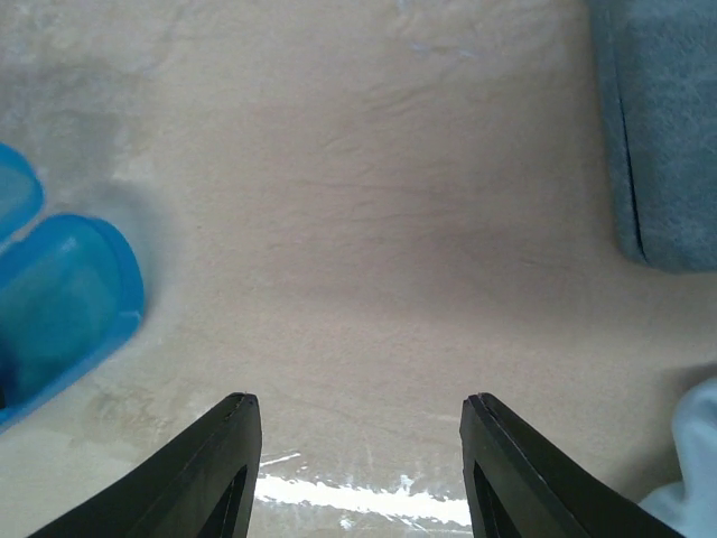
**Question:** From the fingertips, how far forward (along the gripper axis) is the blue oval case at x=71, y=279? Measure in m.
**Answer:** 0.095 metres from the fingertips.

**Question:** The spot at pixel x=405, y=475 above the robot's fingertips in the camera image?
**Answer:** Nope.

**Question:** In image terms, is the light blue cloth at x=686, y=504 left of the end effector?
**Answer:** Nope

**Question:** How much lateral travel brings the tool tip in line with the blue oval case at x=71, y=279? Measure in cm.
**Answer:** It's 12.7 centimetres left.

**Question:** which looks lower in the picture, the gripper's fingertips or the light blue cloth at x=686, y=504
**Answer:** The light blue cloth at x=686, y=504 is lower in the picture.

